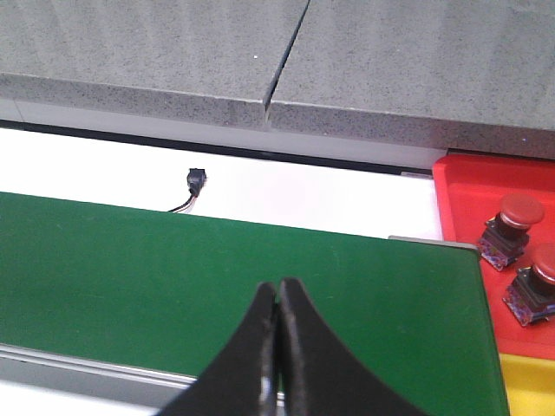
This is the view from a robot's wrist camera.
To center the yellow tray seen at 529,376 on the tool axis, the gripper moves 7.9 in right and 7.3 in down.
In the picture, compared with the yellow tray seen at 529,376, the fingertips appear higher.
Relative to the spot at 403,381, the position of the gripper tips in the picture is higher.
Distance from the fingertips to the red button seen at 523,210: 14.1 in.
